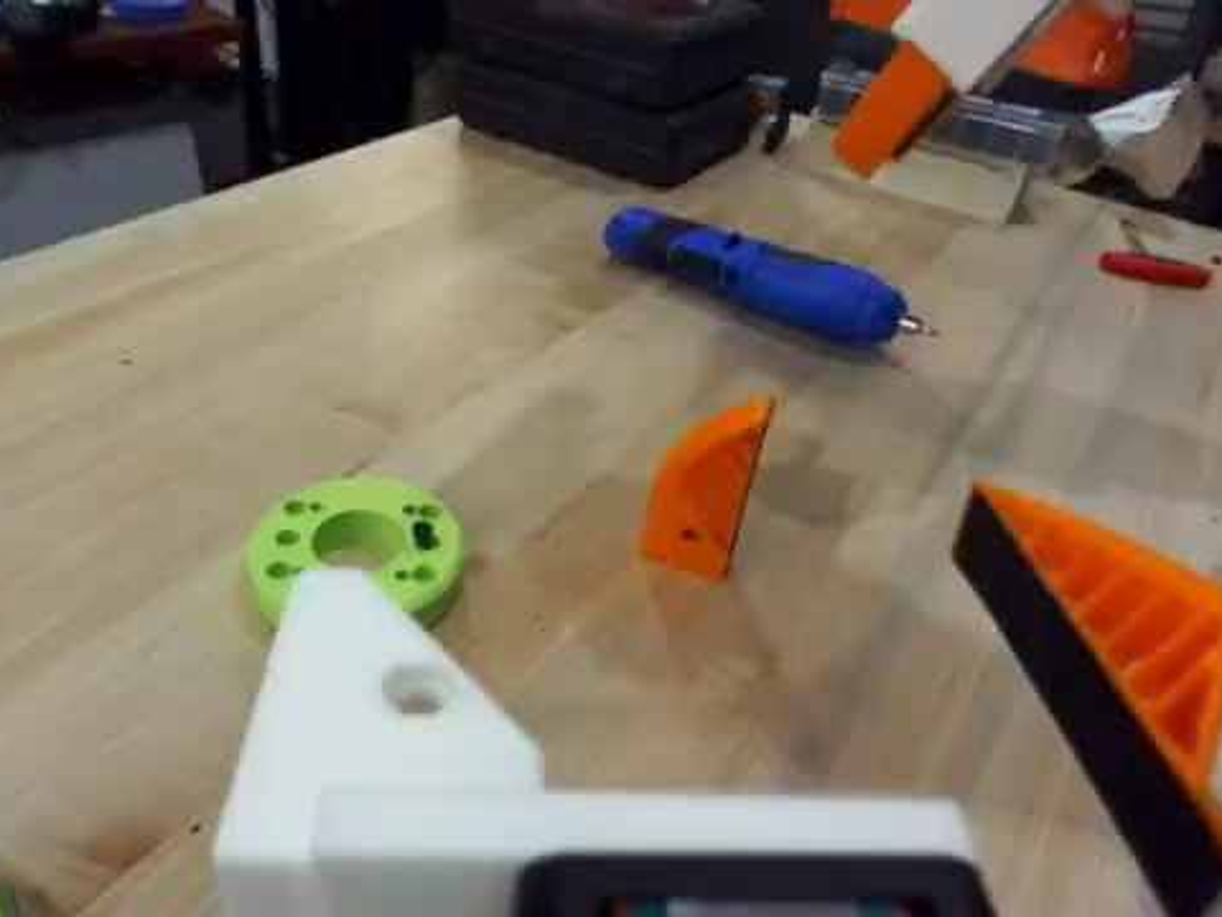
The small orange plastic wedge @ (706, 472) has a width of 1.5 in.
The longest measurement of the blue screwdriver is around 8.9 in.
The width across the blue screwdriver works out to 1.7 in.
